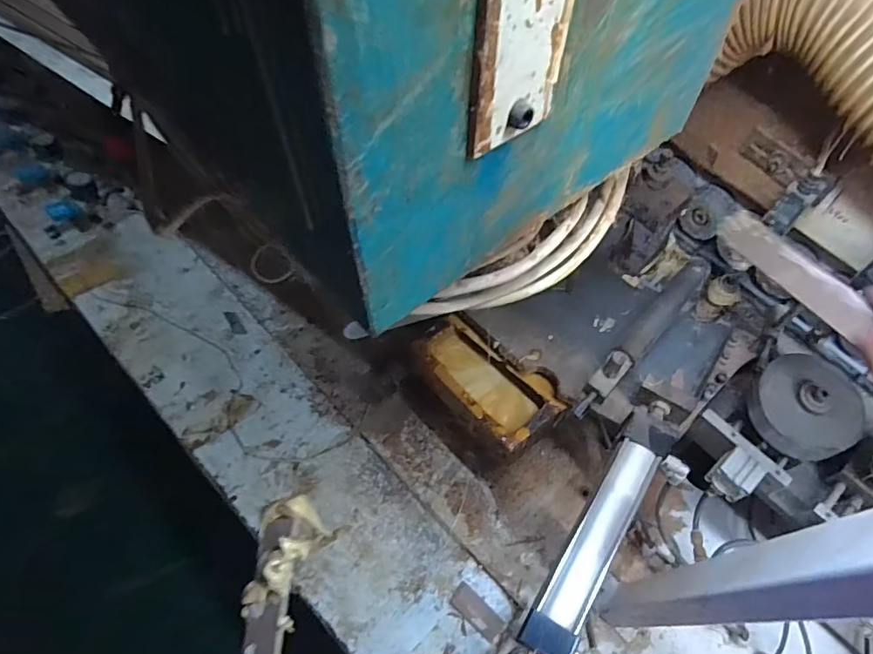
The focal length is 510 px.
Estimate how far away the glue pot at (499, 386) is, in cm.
64.7
